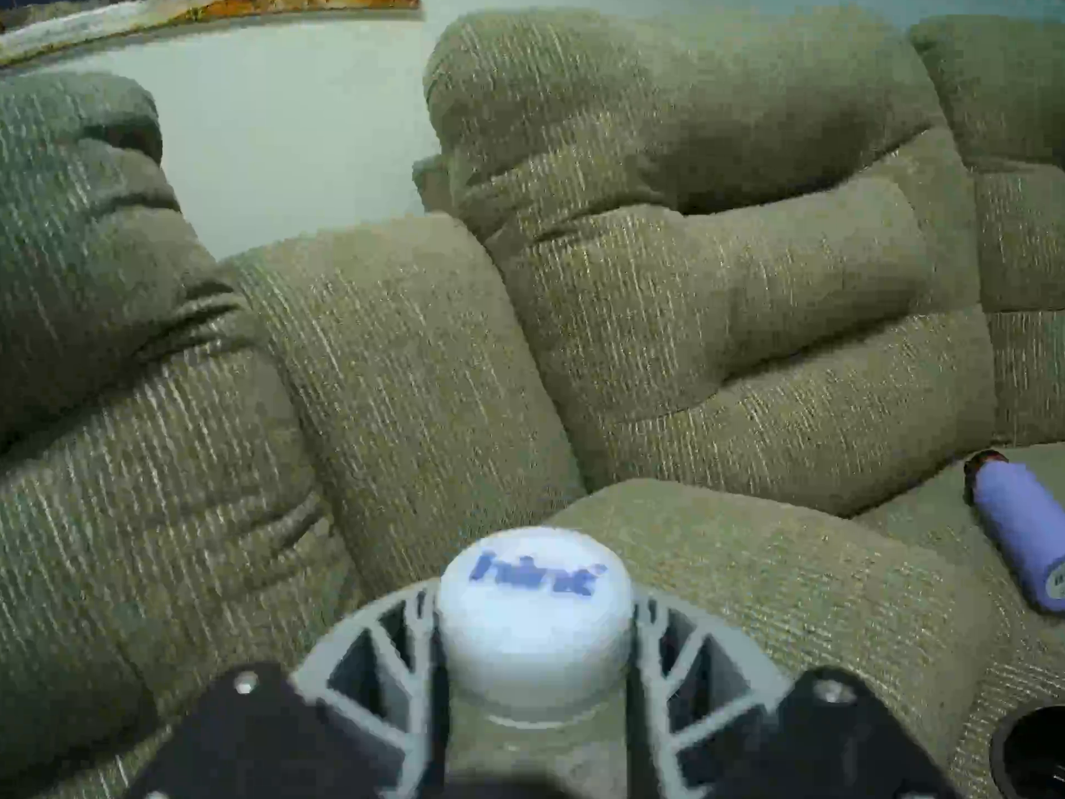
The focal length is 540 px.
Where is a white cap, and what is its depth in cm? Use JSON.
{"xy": [534, 602], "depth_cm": 10.0}
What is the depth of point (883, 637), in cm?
29.5
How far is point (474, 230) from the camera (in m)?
0.619
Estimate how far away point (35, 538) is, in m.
0.270
